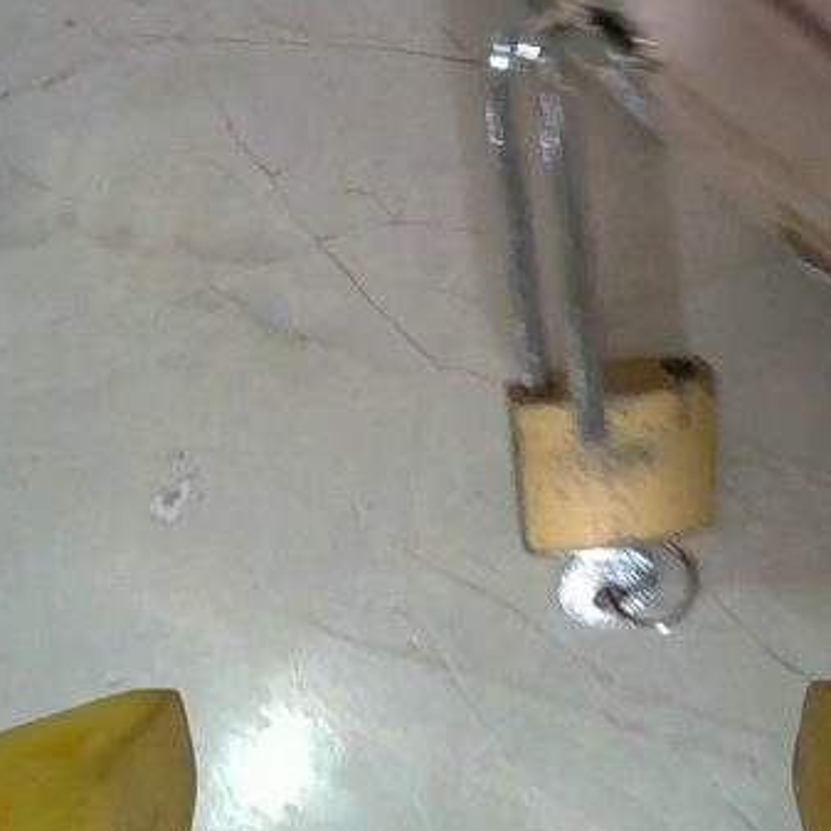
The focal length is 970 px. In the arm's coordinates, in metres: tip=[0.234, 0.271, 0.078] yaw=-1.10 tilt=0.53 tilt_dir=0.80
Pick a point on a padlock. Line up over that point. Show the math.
Padlock: at (615, 435)
Spot straight below the gripper: (562, 606)
Error right in the picture: about 0.010 m
Error up in the picture: about 0.029 m
Picture right, in the arm's axes = (cos(yaw), sin(yaw)) = (cos(-1.10), sin(-1.10)) = (0.454, -0.891)
Picture up, in the arm's axes = (-sin(yaw), cos(yaw)) = (0.891, 0.454)
Move = error right * picture right + error up * picture up = 0.010 * (0.454, -0.891) + 0.029 * (0.891, 0.454) = (0.030, 0.004) m
Goal = tip + move = (0.234, 0.271) + (0.030, 0.004) = (0.264, 0.275) m
Length of the move = sqrt(0.030^2 + 0.004^2) = 0.030 m
Lined up already (within 0.02 m)? 0.030 >= 0.02, so no
